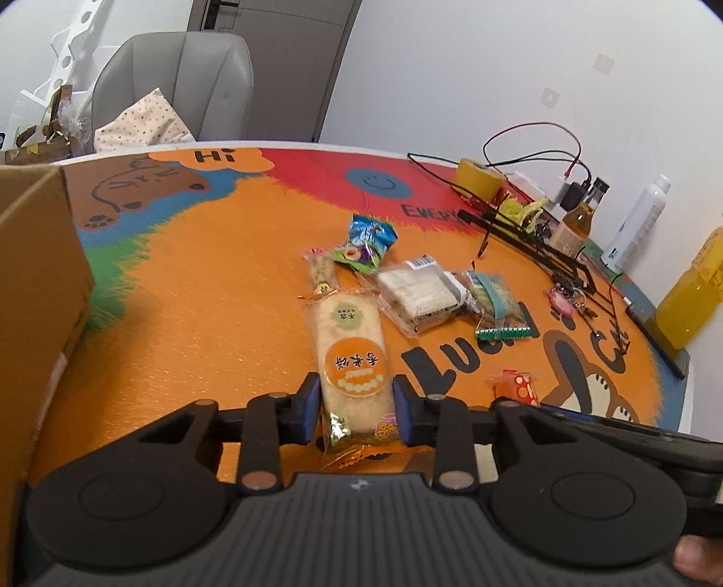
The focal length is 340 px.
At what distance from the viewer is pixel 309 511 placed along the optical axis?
51 mm

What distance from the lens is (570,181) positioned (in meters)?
0.668

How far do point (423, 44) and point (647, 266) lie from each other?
1.156 meters

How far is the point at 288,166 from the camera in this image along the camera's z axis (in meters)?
0.406

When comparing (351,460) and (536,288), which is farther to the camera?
(536,288)

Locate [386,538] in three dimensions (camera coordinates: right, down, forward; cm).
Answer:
(0.4, 3.9, 4.5)

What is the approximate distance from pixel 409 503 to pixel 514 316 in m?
0.267

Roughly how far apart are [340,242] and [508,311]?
0.537 ft

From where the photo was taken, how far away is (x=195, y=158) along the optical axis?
0.365 metres

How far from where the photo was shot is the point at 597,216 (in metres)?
0.667

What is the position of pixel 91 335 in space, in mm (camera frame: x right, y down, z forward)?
(-169, 21, 163)

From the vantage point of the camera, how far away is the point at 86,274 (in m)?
0.140

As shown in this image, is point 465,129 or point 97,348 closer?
point 97,348

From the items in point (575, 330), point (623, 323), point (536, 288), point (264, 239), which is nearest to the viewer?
point (264, 239)

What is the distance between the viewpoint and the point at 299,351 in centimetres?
20.9

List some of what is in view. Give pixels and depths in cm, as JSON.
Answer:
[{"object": "green-edged biscuit pack", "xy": [495, 306], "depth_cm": 26.9}, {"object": "sandwich biscuit pack", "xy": [418, 293], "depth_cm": 24.5}]

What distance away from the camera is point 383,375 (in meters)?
0.149

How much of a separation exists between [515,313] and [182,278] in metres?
0.279
